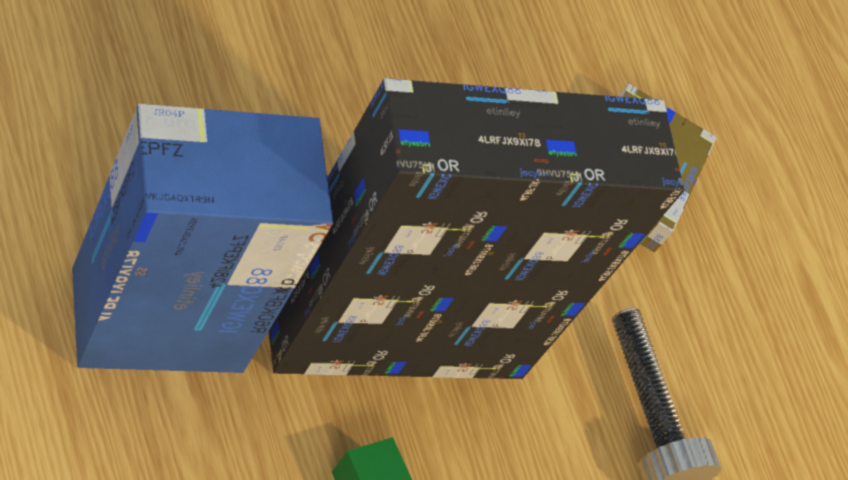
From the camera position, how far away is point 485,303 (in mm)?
1157

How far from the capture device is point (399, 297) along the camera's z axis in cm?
113.5

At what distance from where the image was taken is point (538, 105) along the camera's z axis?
1065 millimetres

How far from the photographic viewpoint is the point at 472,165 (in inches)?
40.54

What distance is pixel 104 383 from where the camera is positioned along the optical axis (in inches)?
45.67

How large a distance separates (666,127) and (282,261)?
220mm

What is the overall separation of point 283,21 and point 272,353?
0.25m

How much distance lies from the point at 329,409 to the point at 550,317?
0.471ft

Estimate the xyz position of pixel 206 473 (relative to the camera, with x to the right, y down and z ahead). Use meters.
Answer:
(-0.125, 0.134, 1.153)

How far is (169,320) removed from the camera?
1121 millimetres

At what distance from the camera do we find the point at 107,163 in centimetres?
123.5

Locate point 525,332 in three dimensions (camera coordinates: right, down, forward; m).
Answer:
(0.061, 0.055, 1.198)

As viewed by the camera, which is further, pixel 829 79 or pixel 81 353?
pixel 829 79

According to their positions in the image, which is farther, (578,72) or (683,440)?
(578,72)

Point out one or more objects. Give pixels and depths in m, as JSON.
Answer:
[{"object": "box", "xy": [198, 238], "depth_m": 1.044}]

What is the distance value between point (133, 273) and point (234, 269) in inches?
2.12

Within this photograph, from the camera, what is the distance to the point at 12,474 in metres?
1.11

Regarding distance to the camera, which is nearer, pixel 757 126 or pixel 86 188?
pixel 86 188
